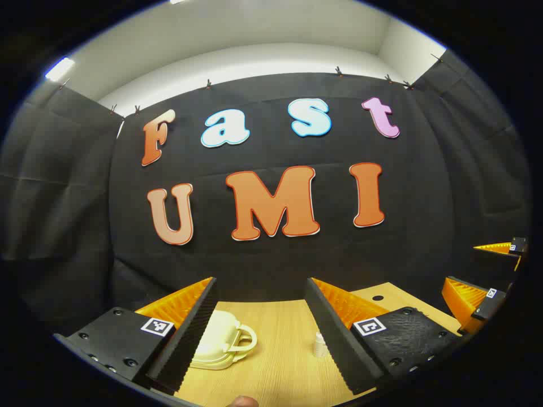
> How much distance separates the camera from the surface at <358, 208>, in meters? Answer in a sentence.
In this image, the depth of the surface at <358, 208> is roughly 0.779 m.
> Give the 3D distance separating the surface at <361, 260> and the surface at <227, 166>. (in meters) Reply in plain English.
Straight-line distance, the surface at <361, 260> to the surface at <227, 166>: 0.827 m.
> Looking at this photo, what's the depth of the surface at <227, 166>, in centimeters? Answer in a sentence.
From the lens, the surface at <227, 166> is about 81.0 cm away.
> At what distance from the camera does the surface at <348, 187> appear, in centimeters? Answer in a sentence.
The surface at <348, 187> is at a depth of 79.5 cm.
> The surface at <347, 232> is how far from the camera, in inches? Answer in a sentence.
The surface at <347, 232> has a depth from the camera of 30.9 in.
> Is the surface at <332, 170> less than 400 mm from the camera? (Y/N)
N.
